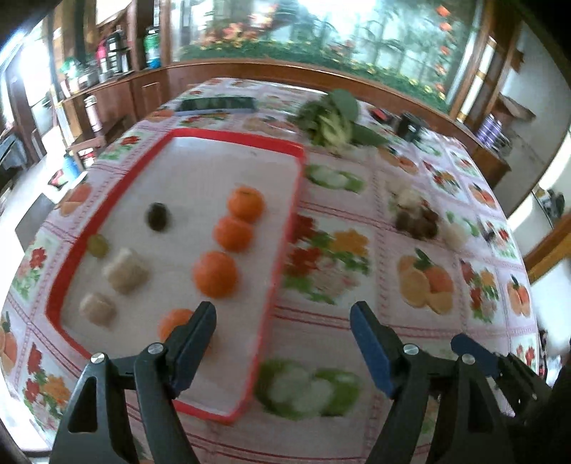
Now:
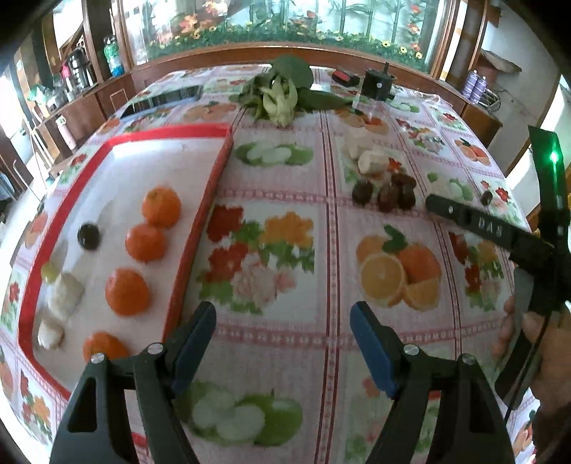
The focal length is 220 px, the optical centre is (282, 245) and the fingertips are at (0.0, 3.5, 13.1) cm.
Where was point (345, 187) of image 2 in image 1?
[388, 215]
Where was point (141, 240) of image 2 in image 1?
[234, 231]
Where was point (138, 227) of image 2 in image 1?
[227, 219]
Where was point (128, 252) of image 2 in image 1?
[215, 239]
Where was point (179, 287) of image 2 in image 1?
[276, 277]
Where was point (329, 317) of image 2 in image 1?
[381, 312]
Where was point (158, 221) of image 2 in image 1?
[246, 216]
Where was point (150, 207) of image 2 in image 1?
[240, 203]
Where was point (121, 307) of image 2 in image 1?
[213, 288]
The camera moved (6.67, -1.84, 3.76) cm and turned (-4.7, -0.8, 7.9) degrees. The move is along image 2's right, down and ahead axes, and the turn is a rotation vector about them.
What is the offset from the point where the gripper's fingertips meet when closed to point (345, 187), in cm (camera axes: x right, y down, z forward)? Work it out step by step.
Same point in image 1: (388, 215)
Lens distortion: too large to triangulate
Depth ≈ 20.6 cm
Right of the camera ≈ 6.3 cm
Down from the camera ≈ -5.8 cm
From the fingertips = (right, down, depth) - fingertips = (6.3, -5.8, 20.6) - (0.0, 3.5, 13.1) = (6.3, -9.3, 7.5) cm
Between the fingers? no
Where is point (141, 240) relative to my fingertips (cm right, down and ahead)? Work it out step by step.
Same point in image 1: (234, 231)
Lens distortion: too large to triangulate
Depth ≈ 13.9 cm
Right of the camera ≈ -10.4 cm
Down from the camera ≈ -0.4 cm
From the fingertips = (right, down, depth) - fingertips = (-10.4, -0.4, 13.9) - (0.0, 3.5, 13.1) = (-10.4, -3.9, 0.8) cm
Between the fingers? no
